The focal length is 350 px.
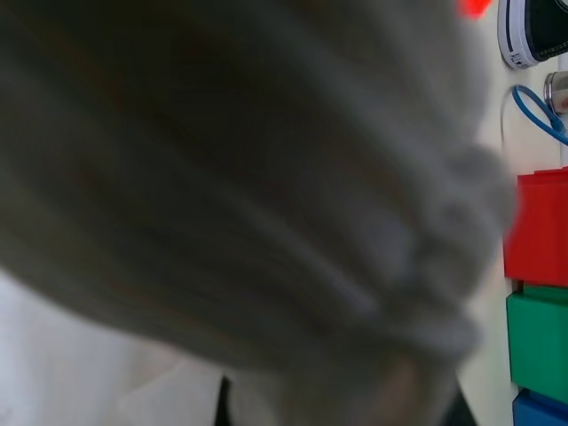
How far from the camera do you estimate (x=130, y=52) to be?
0.102 m

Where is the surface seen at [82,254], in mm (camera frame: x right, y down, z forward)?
(-54, 11, 95)

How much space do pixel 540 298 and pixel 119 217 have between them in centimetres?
45.1

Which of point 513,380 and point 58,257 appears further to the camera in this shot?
point 513,380

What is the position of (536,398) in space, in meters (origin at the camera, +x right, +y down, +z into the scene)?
(0.304, 0.221, 0.413)

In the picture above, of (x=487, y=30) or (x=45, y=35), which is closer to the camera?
(x=45, y=35)

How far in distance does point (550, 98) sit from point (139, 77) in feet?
1.830

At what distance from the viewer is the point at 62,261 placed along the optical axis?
0.092 metres

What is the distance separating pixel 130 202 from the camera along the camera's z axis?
0.101 m

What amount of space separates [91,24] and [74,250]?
62mm

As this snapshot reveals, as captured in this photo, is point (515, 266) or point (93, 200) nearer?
point (93, 200)

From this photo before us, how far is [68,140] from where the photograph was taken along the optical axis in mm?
92

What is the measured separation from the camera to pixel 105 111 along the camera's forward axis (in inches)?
3.82

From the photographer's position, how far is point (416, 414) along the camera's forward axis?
0.061 m

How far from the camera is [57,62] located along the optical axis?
0.090 m

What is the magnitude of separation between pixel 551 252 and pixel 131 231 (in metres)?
0.412

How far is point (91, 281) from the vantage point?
0.313 ft

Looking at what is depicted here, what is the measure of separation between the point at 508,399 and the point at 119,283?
49.3cm

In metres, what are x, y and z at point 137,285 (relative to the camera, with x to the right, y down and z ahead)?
(-0.042, 0.021, 0.102)

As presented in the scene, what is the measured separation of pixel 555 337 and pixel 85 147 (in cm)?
46.8

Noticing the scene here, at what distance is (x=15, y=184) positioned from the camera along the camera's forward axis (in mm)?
114
